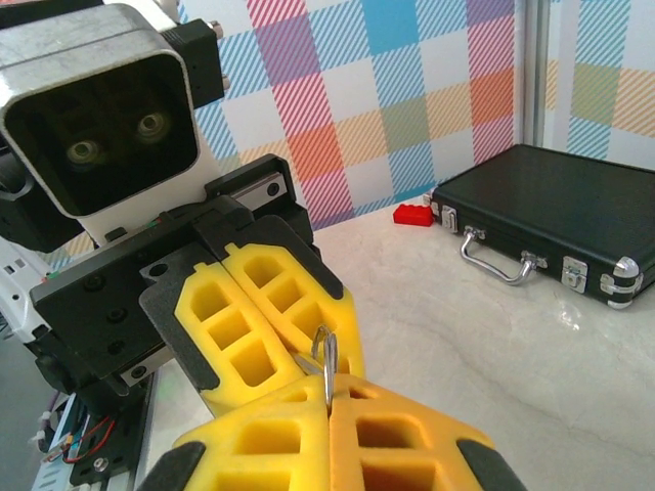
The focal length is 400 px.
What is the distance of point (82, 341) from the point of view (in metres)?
0.13

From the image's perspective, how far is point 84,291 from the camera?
0.13m

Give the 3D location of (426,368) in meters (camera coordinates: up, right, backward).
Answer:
(-0.131, 0.111, -0.431)

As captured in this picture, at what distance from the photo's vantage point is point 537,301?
0.47 m

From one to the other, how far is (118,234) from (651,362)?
1.512 feet

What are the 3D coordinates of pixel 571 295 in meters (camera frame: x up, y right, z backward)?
(-0.056, 0.290, -0.465)

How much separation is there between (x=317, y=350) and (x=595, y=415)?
35.7 centimetres

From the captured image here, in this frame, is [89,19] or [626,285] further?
[626,285]

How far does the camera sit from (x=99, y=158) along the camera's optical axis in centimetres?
10.6

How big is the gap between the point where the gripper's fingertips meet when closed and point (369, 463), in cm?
3.4

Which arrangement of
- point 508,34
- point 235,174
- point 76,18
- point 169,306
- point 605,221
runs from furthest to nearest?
point 508,34 > point 605,221 > point 235,174 > point 169,306 > point 76,18

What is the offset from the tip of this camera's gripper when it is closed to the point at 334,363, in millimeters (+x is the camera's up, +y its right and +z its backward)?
(8, 1, 1)

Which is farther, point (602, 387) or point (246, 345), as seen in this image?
point (602, 387)

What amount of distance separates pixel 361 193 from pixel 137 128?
0.70m

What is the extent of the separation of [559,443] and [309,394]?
35.4 cm

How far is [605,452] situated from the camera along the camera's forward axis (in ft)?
1.06

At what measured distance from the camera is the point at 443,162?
79.7 cm

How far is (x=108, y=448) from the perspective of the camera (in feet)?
1.42

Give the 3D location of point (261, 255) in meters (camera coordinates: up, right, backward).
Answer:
(-0.003, -0.020, -0.130)

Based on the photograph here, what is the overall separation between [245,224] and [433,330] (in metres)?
0.38

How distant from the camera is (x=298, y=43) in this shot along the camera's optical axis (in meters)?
0.63

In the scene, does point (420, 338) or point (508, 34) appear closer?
point (420, 338)

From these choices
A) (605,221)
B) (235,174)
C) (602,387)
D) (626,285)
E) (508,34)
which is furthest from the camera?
(508,34)

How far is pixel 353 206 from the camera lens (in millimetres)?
798

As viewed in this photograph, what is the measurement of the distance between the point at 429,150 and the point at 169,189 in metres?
0.69

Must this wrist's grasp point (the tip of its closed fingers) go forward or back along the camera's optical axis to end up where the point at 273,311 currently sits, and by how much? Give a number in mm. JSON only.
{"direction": "forward", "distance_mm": 27}

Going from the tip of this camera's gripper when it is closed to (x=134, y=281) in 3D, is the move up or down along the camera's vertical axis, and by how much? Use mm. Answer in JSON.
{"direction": "up", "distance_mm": 23}
